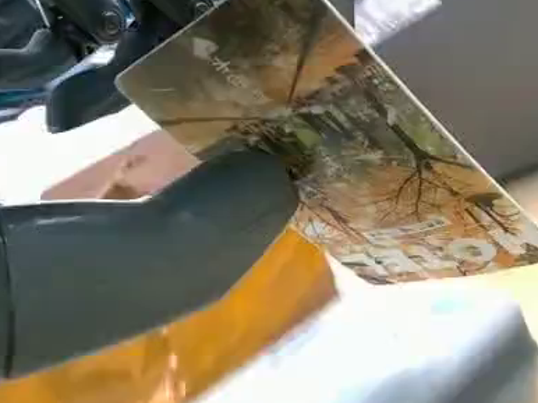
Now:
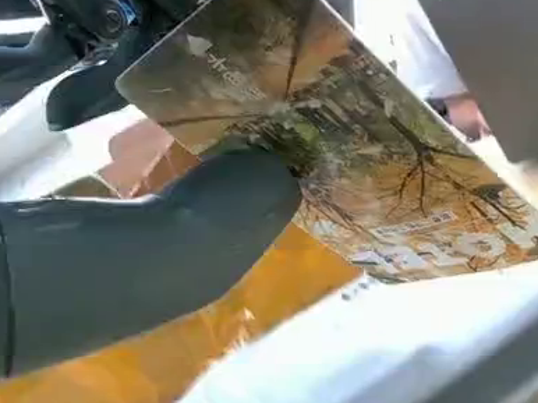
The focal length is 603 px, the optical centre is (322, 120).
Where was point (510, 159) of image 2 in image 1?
hidden
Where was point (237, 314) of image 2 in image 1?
[162, 360]
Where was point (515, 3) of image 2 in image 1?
[424, 58]
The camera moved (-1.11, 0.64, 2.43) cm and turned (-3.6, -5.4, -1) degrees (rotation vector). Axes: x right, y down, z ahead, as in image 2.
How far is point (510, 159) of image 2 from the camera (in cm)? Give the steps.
Match in image 1: hidden, so can't triangulate
Depth by eye: about 41.0 cm
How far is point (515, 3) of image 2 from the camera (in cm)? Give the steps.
Match in image 1: (424, 58)
Lens distortion: small
Without the rotation = (424, 58) rotated by (3.6, 5.4, 1) degrees = (486, 20)
Parallax in x = 486 - 515 = -29 px
Pixels from centre = 486 - 322 = 164 px
Depth = (focal length * move right - pixels from centre * move ahead) / parallax = (603 * (-1.11) - 164 * 2.43) / (-29) = (-669.33 - 398.52) / (-29) = -1067.85 / (-29) = 36.8 cm
